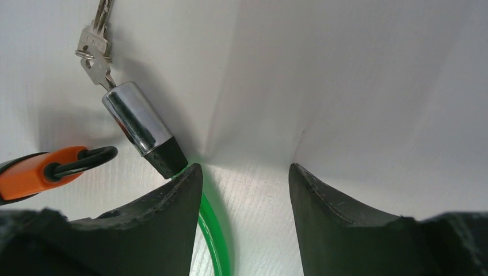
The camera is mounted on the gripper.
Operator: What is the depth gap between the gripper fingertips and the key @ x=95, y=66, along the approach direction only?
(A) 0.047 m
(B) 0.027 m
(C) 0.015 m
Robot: A
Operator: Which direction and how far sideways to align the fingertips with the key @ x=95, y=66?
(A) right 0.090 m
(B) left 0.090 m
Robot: B
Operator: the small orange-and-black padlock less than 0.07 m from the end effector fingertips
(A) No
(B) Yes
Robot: A
